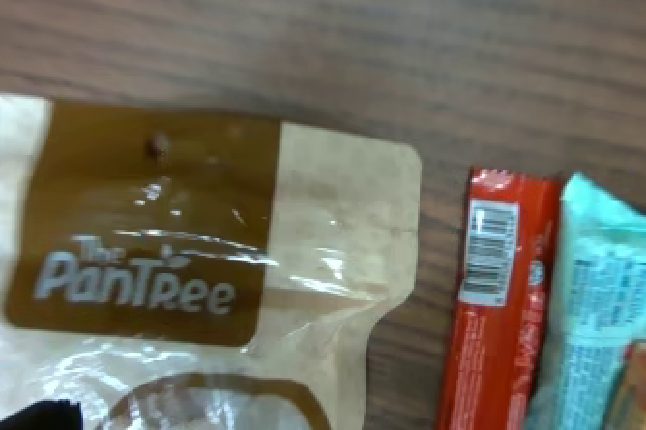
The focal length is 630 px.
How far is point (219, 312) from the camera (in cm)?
17.4
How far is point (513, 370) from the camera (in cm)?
20.1
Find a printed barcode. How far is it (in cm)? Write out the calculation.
Pixel: (494, 215)
Edges: (483, 305), (495, 201)
Apparent size = √((495 − 483)² + (305 − 201)²) = 105 px
True size ≈ 3.3 cm
Distance from the camera = focal length × true size ÷ apparent size = 630 × 3.3 ÷ 105 = 19.8 cm
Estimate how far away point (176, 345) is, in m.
0.172
